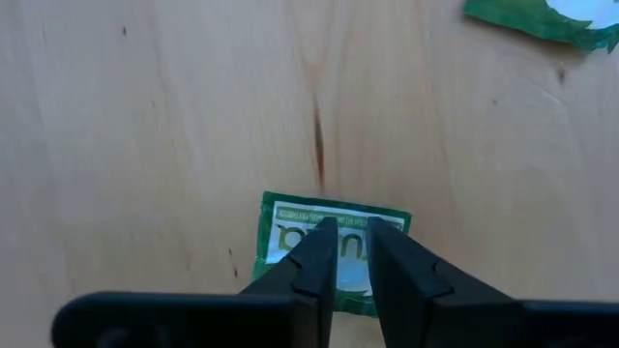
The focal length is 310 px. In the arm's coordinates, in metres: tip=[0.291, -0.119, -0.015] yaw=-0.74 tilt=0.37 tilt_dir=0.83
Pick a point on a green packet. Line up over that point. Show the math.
Green packet: at (291, 213)
Where the gripper would land: (341, 231)
Error right in the image ≈ -0.017 m
Error up in the image ≈ 0.008 m
Image right, in the arm's axes = (cos(yaw), sin(yaw)) = (cos(-0.74), sin(-0.74)) = (0.738, -0.674)
Image up, in the arm's axes = (-sin(yaw), cos(yaw)) = (0.674, 0.738)
Move = error right · image right + error up · image up = -0.017 · (0.738, -0.674) + 0.008 · (0.674, 0.738) = (-0.007, 0.017) m
Target = tip + move = (0.291, -0.119) + (-0.007, 0.017) = (0.284, -0.102) m
Length of the move = √((-0.007)² + 0.017²) = 0.018 m
Lined up to begin with (within 0.02 m)? 0.018 < 0.02, so yes
